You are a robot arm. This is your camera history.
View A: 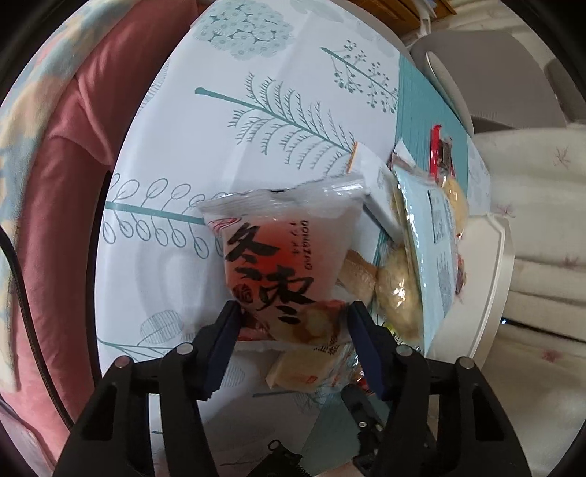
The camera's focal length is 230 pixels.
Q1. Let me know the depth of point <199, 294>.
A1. Maybe 0.132 metres.

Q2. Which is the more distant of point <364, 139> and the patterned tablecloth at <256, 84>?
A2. Point <364, 139> is the farther one.

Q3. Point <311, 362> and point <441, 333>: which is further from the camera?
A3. That's point <441, 333>.

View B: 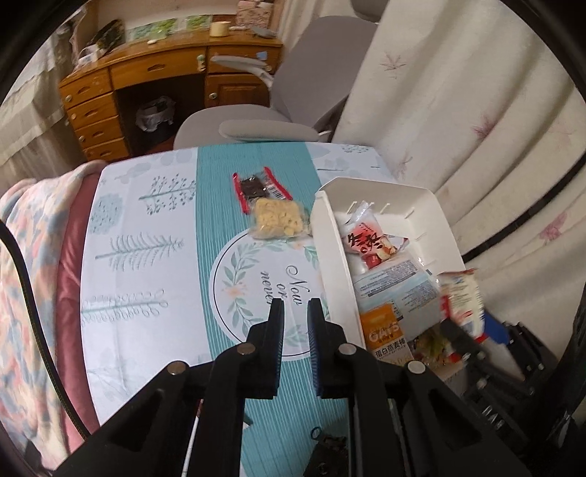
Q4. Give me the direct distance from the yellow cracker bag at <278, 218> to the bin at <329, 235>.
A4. About 0.085 metres, straight-line.

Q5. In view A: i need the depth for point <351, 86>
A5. 0.166 metres, roughly.

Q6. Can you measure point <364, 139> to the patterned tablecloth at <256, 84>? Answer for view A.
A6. My estimate is 0.104 metres.

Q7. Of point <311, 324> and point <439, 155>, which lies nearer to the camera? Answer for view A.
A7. Going with point <311, 324>.

